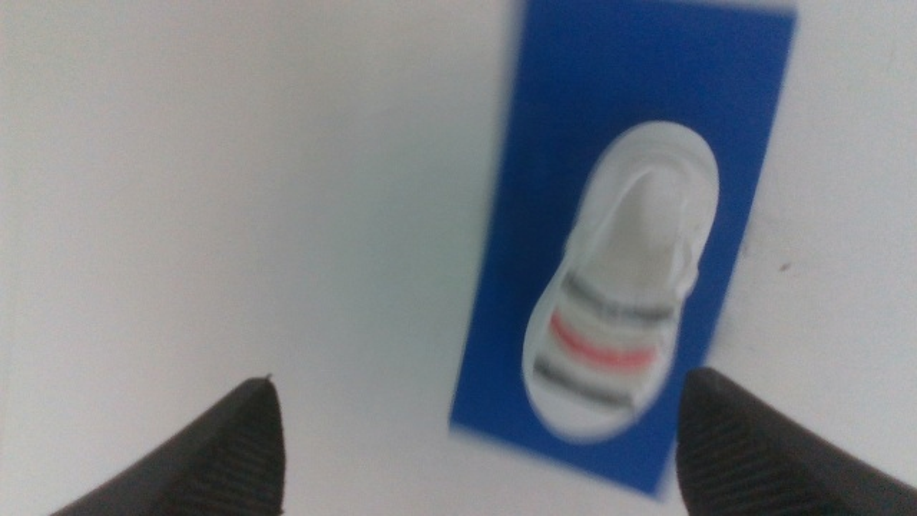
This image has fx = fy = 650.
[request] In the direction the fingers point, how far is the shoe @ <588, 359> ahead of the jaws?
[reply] 122 millimeters
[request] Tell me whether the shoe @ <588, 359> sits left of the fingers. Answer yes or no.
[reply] no
